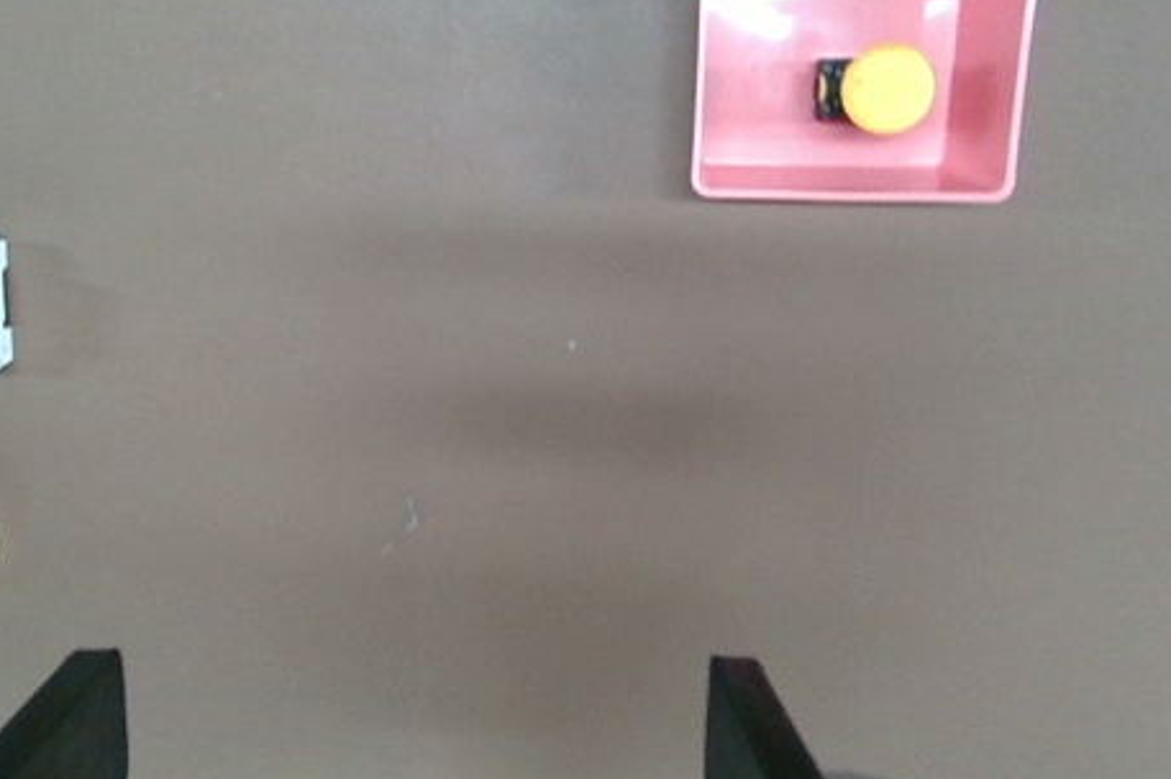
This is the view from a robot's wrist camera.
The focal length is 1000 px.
camera range to the pink box ... 500 millimetres
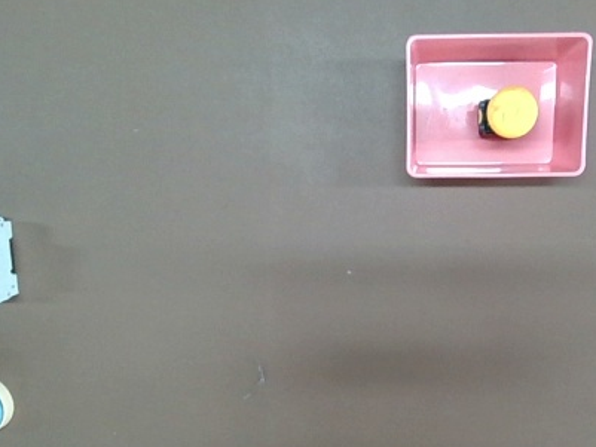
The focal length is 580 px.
camera range to the yellow button ... 440 millimetres
